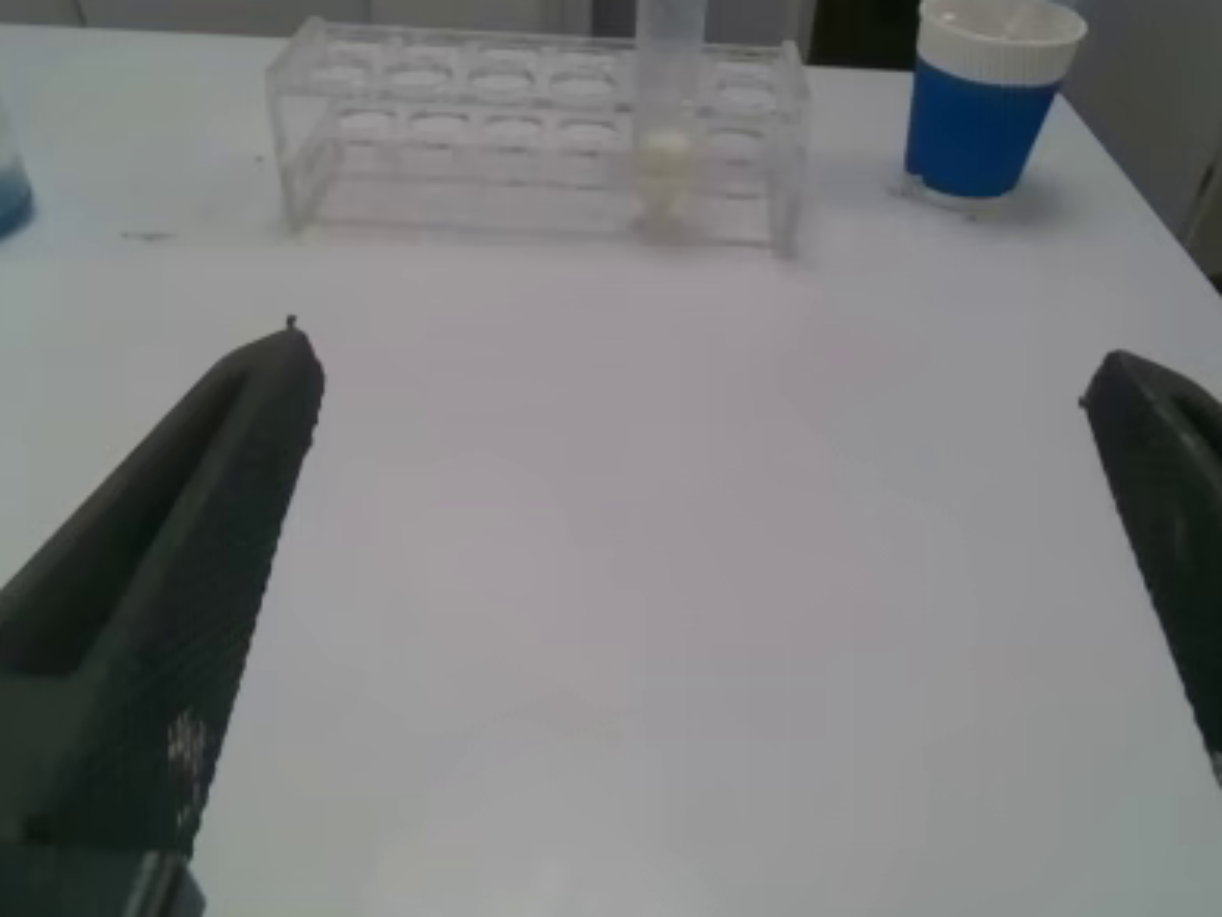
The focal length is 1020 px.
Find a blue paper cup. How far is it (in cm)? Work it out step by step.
Position in the image: (995, 35)
Edge pixels: (915, 82), (1046, 108)
Apparent size = sqrt((1046 - 915)**2 + (108 - 82)**2) = 134 px
Actual size ~ 6.3 cm
Depth = focal length * actual size / apparent size = 1020 * 6.3 / 134 = 48.0 cm
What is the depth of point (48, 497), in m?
0.335
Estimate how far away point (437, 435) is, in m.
0.367
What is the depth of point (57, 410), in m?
0.369
